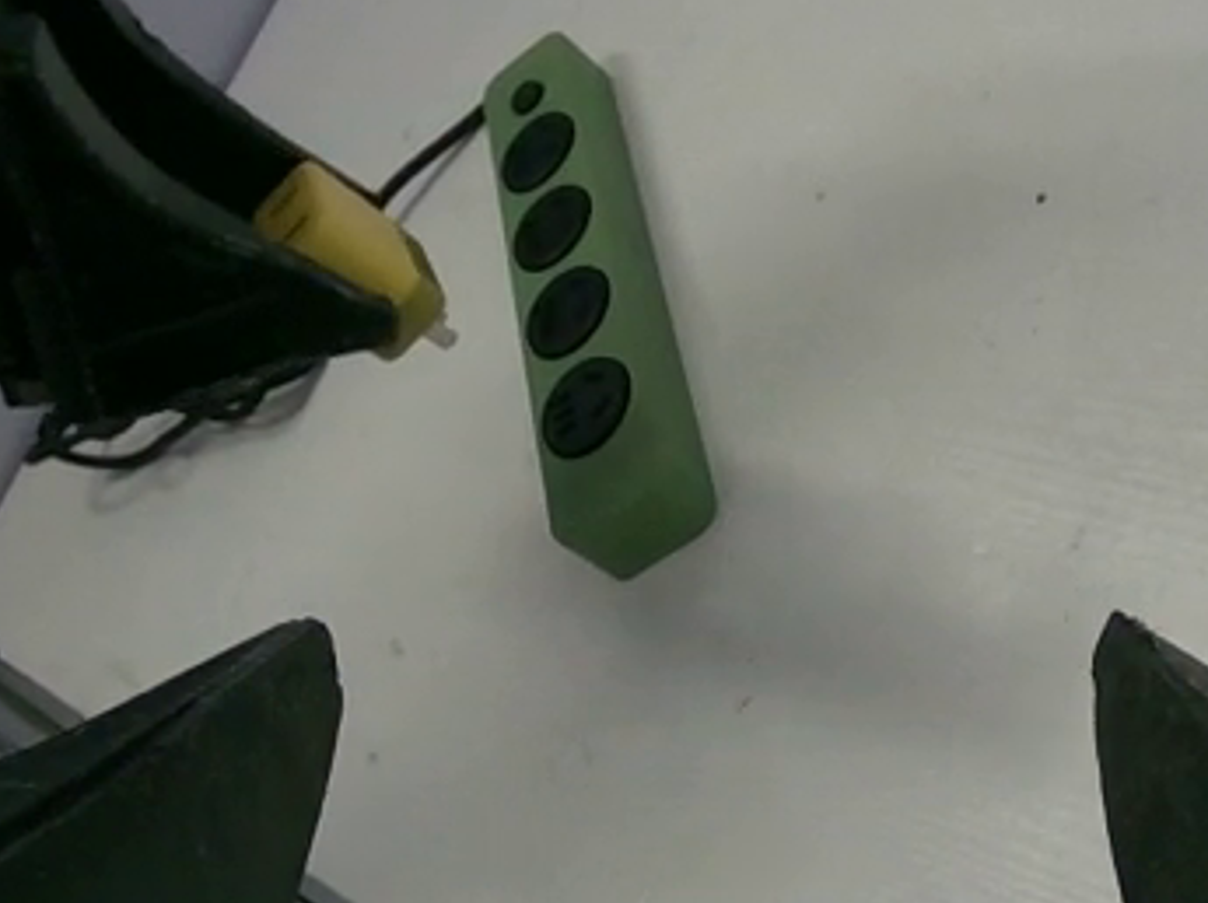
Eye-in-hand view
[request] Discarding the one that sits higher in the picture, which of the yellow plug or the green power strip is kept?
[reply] the green power strip
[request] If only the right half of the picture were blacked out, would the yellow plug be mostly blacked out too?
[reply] no
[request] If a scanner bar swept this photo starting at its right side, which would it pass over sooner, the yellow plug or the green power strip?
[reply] the green power strip
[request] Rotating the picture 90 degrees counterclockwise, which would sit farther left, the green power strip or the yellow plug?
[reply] the yellow plug
